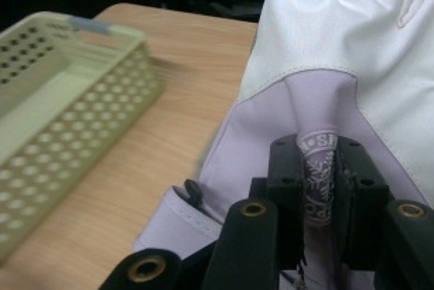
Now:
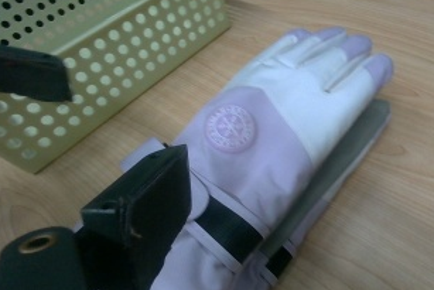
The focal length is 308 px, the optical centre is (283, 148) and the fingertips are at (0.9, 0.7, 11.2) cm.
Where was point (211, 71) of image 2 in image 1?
[153, 137]
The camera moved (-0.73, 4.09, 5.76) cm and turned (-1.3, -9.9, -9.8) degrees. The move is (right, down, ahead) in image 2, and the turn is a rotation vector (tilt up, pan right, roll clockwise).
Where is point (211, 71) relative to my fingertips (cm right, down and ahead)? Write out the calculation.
Match in image 1: (153, 137)
Lens distortion: small
Without the rotation = (153, 137) rotated by (1.3, 9.9, 9.8) degrees = (216, 114)
Parallax in y = 114 - 71 = 43 px
Pixels from centre = 114 - 148 = -34 px
Depth = (focal length · move down - pixels from centre · move ahead) / parallax = (308 · 4.09 - (-34) · 5.76) / 43 = (1259.72 - (-195.84)) / 43 = 1455.56 / 43 = 33.9 cm
Right of the camera = (x - centre x) · depth / focal length = (211 - 283) · 33.9 / 308 = -7.9 cm
Down from the camera = (y - centre y) · depth / focal length = (71 - 148) · 33.9 / 308 = -8.5 cm
From the fingertips = (right, down, depth) - fingertips = (-7.9, -8.5, 33.9) - (0.9, 0.7, 11.2) = (-8.8, -9.2, 22.7) cm
Is that point where the fingertips would close? no
